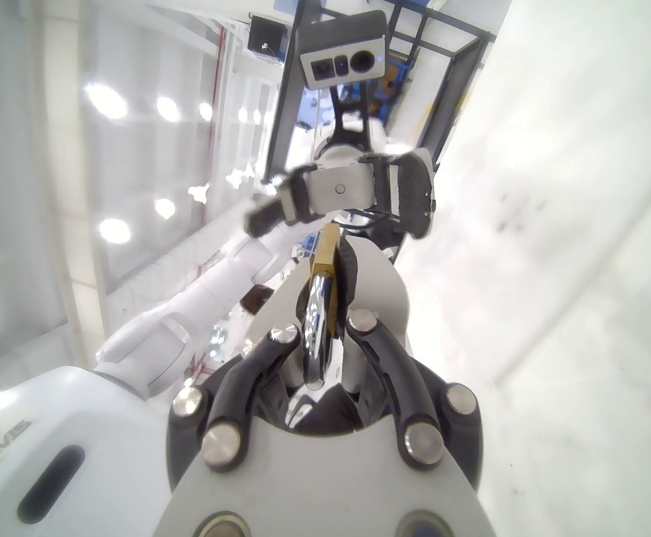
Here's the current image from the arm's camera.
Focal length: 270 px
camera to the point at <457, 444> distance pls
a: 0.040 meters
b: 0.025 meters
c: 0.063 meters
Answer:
c
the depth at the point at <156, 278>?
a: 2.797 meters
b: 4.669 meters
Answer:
b
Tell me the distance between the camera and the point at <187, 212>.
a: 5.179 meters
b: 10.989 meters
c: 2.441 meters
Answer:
a
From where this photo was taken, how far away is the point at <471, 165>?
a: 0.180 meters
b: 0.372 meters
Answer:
b
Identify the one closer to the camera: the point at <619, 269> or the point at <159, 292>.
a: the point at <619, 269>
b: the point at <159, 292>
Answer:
a
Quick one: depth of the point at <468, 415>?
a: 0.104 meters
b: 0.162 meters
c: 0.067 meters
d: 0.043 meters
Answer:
c
